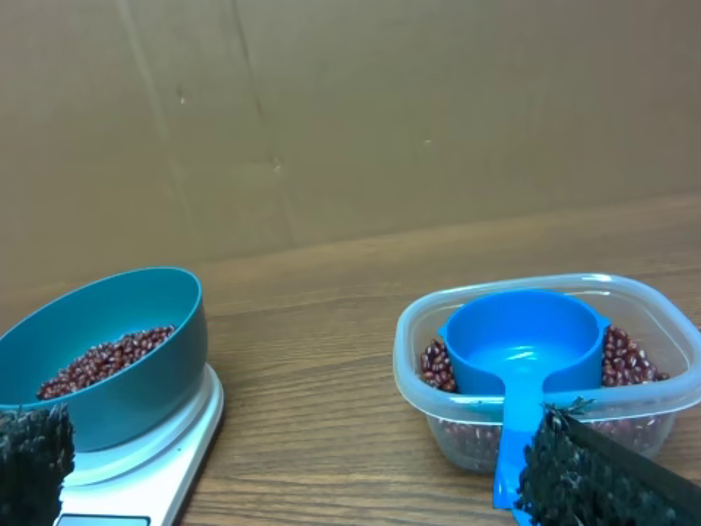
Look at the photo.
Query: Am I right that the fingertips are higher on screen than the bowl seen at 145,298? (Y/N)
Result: N
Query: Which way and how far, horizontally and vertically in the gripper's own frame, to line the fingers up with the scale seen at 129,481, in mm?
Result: 117 to the left and 189 down
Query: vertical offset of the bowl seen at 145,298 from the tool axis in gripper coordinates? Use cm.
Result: 13.5 down
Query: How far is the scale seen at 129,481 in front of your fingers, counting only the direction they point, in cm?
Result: 14.8
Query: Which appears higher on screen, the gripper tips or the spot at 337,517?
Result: the gripper tips
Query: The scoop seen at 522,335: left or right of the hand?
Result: right
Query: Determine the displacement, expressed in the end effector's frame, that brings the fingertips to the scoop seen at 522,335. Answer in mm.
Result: 133 to the right, 93 down and 177 forward
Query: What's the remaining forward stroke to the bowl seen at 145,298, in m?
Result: 0.297
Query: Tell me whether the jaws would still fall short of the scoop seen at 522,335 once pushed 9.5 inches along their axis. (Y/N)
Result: N
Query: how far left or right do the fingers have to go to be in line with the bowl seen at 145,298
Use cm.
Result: 14.5 to the left
